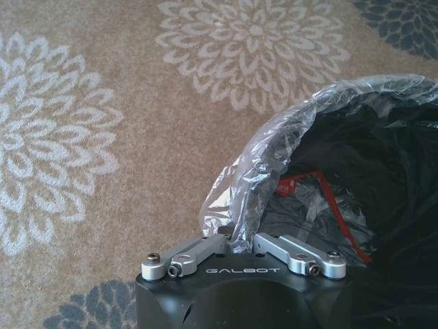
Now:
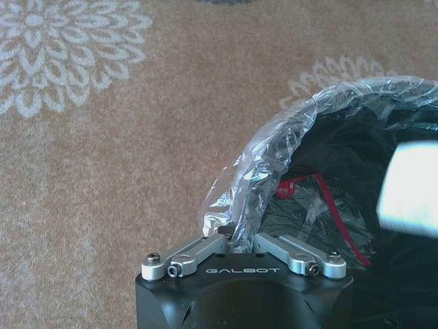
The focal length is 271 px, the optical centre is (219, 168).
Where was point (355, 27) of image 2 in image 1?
out of view
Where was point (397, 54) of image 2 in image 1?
out of view
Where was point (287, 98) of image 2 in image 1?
out of view
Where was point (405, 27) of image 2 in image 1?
out of view
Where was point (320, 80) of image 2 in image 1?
out of view
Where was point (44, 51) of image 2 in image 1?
[258, 58]
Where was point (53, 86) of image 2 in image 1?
[260, 89]
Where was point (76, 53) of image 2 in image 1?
[283, 67]
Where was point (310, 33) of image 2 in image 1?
out of view
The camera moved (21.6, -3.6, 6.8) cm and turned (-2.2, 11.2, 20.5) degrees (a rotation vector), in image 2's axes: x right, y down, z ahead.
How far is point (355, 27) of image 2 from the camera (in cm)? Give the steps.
Same point in image 1: out of view, so can't triangulate
Estimated depth ≈ 71.0 cm
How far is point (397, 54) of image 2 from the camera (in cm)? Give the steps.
Same point in image 1: out of view, so can't triangulate
Estimated depth ≈ 70.5 cm
